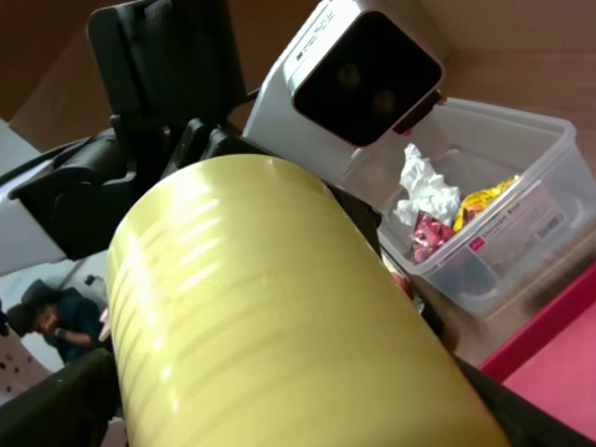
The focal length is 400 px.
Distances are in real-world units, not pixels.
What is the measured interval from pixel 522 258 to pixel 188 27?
1.133 ft

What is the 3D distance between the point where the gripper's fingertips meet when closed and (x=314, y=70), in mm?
96

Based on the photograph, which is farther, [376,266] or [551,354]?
[551,354]

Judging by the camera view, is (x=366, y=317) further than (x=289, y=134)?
No

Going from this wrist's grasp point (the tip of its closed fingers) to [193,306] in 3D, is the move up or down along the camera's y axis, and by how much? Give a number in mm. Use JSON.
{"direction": "up", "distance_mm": 18}

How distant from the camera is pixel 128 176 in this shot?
0.212m

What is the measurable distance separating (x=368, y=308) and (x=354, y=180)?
0.569m

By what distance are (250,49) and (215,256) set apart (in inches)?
33.66

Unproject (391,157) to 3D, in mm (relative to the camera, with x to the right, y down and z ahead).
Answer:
(144, -103, 635)

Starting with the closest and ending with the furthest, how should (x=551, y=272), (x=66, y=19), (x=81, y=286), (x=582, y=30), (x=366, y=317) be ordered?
1. (x=366, y=317)
2. (x=551, y=272)
3. (x=582, y=30)
4. (x=66, y=19)
5. (x=81, y=286)

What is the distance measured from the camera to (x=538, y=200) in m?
0.354

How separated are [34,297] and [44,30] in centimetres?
194.2

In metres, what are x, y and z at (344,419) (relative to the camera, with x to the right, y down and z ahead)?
(0.007, 0.031, 0.064)

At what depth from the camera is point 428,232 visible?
49.5 centimetres

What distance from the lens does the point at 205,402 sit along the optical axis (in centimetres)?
6.8

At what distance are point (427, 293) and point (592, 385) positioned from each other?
187 millimetres

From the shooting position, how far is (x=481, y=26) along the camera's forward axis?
0.674 m

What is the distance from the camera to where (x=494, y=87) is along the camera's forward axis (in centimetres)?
64.0

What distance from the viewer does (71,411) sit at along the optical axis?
0.071m

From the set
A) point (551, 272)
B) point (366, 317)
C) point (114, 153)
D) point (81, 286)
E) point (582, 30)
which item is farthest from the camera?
point (81, 286)

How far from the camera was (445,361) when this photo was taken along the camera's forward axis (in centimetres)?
8.0

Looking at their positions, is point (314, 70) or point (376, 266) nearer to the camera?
point (376, 266)

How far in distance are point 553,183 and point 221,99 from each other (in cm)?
29.5

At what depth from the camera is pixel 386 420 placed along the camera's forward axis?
0.208 ft

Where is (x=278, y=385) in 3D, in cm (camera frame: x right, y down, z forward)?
(-0.3, 2.7, 6.8)

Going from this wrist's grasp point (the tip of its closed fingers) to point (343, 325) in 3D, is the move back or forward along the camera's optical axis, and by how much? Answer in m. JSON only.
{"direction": "back", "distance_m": 0.018}

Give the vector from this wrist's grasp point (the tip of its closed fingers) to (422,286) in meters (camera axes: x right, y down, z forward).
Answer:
(0.153, 0.039, 0.392)
